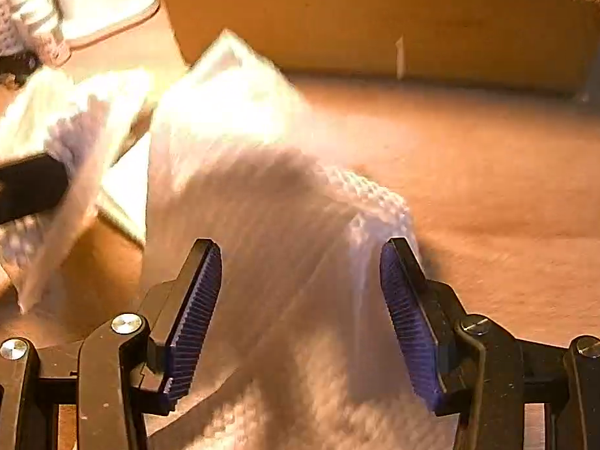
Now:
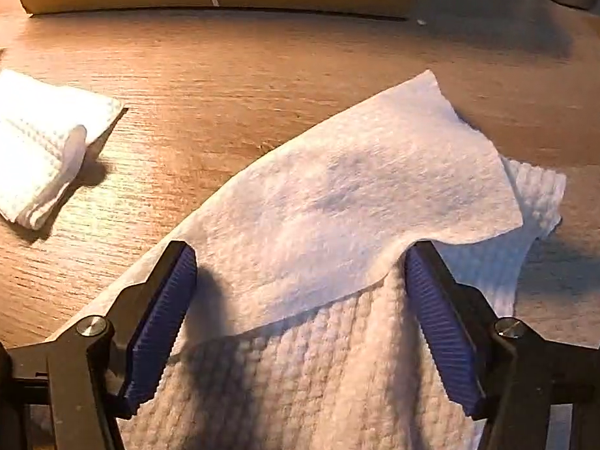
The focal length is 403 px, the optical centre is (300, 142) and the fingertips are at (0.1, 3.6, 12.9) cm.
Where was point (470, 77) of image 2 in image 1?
out of view
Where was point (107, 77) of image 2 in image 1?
[297, 144]
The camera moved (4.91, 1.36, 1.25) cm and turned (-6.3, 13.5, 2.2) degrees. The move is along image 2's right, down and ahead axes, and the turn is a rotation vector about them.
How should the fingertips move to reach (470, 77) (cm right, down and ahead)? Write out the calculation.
Same point in image 1: out of view, so can't triangulate
Depth by eye ≈ 18.4 cm
Right of the camera ≈ 8.4 cm
Down from the camera ≈ -3.2 cm
Offset = (right, down, depth) - fingertips = (8.4, -3.2, 18.4) - (0.1, 3.6, 12.9) = (8.3, -6.8, 5.5) cm
Between the fingers? no
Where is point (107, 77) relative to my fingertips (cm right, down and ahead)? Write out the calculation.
Same point in image 1: (297, 144)
Lens distortion: too large to triangulate
Depth by eye ≈ 18.5 cm
Right of the camera ≈ -9.8 cm
Down from the camera ≈ -3.3 cm
Offset = (right, down, depth) - fingertips = (-9.8, -3.3, 18.5) - (0.1, 3.6, 12.9) = (-9.9, -6.9, 5.6) cm
Between the fingers? no
